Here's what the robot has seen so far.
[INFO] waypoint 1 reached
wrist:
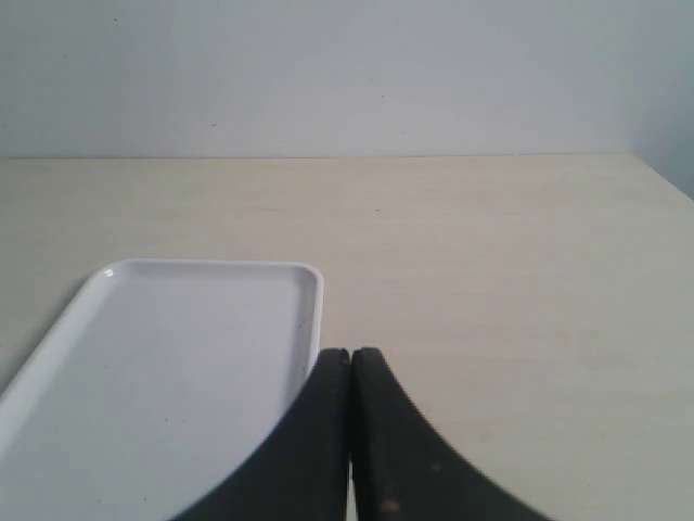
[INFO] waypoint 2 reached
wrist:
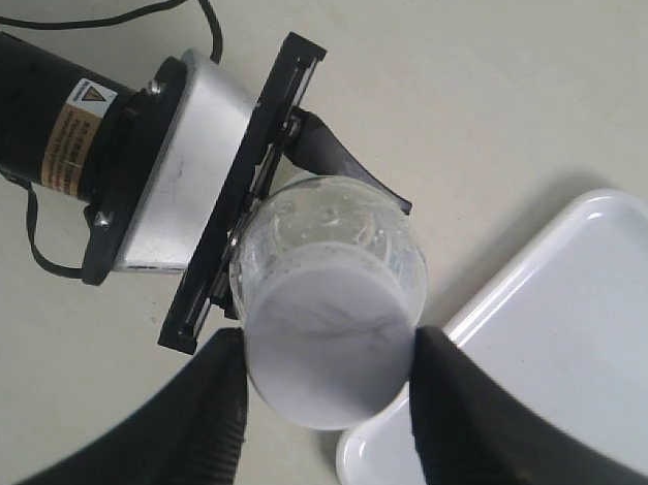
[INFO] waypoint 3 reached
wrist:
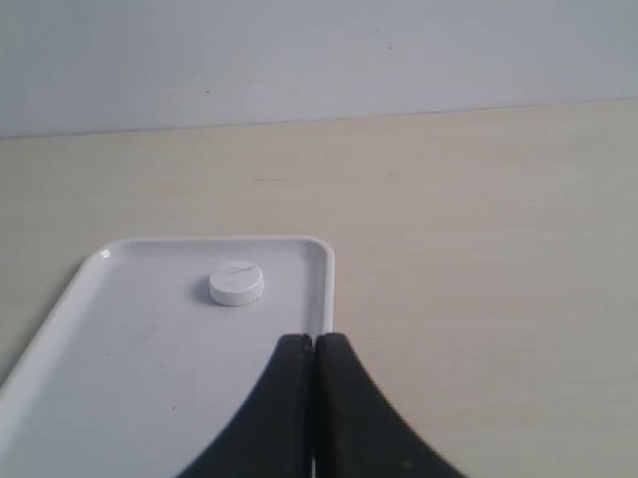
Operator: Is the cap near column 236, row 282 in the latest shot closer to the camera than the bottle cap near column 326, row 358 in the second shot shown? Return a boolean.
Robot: False
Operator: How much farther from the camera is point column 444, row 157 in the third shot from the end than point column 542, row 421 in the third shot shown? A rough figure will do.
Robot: 380 mm.
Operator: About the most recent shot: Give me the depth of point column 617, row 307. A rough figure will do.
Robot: 403 mm.
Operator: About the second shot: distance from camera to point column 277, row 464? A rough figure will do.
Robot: 67 mm.
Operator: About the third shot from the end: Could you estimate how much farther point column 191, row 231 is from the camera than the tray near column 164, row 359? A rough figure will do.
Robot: 156 mm.
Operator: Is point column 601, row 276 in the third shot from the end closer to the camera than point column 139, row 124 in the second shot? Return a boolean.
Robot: False
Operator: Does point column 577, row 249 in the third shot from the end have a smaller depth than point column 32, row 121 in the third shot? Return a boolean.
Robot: True
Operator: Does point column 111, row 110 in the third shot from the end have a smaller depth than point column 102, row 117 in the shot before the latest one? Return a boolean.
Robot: False
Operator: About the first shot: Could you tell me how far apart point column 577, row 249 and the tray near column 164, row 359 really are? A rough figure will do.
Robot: 386 mm.
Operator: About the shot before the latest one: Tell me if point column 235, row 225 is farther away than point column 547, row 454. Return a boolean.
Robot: True
